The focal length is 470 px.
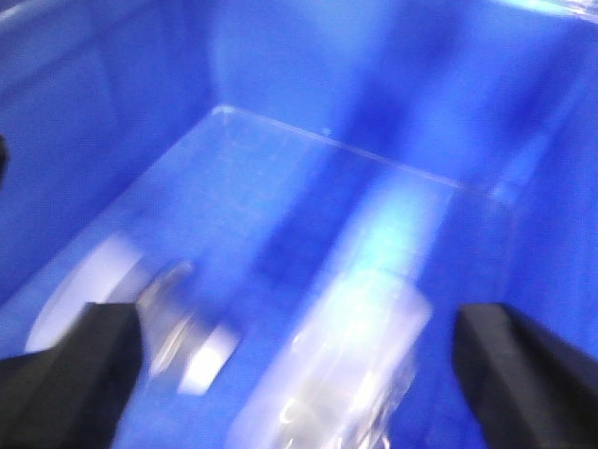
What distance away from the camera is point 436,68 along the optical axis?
1.134ft

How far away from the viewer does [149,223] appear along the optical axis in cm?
36.3

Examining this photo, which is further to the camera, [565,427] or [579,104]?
[579,104]

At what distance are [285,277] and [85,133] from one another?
0.17 m

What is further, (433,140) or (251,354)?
(433,140)

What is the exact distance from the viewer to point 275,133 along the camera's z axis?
42.3cm

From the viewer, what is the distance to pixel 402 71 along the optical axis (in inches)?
14.06

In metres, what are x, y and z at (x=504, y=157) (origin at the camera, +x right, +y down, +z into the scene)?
(0.165, -0.054, 0.377)

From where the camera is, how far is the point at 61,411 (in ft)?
0.24

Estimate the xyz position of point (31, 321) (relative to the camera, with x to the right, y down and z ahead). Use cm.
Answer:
(-16.7, 6.1, 29.7)

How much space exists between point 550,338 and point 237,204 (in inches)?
12.15

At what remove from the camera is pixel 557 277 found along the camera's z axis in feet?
0.81

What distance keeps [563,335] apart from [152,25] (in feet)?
1.06

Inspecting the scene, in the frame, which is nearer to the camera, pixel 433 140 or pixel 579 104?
pixel 579 104

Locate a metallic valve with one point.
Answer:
[189, 337]

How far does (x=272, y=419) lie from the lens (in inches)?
10.97

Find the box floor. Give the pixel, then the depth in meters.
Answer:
[279,186], 0.400 meters

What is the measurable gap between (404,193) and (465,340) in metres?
0.31

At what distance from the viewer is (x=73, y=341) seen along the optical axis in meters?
0.09
